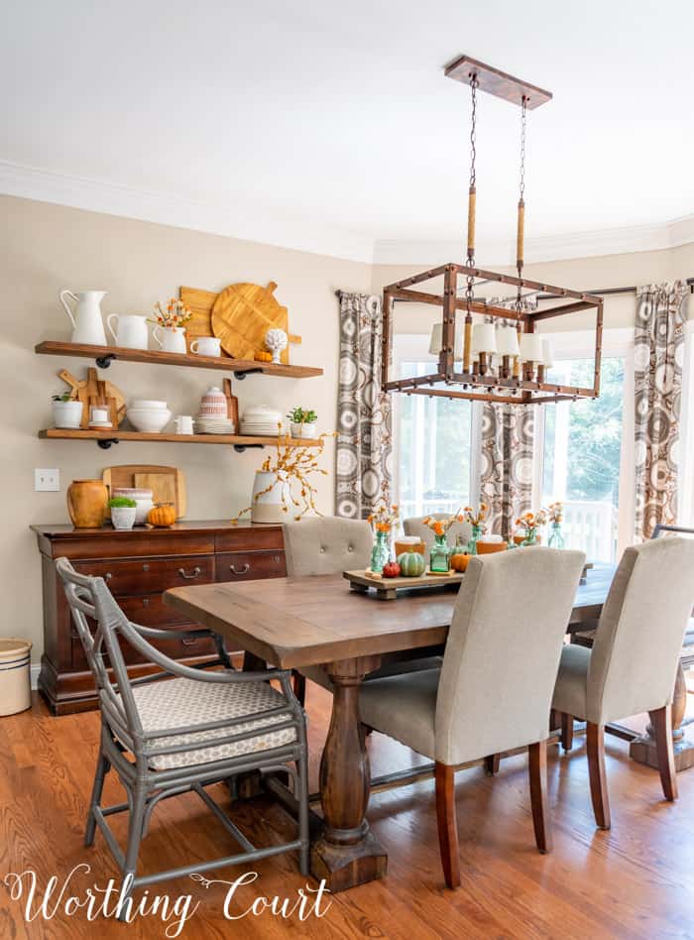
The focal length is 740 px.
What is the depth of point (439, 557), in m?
2.912
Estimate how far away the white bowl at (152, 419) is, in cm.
414.8
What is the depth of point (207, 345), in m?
4.285
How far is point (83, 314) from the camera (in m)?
3.922
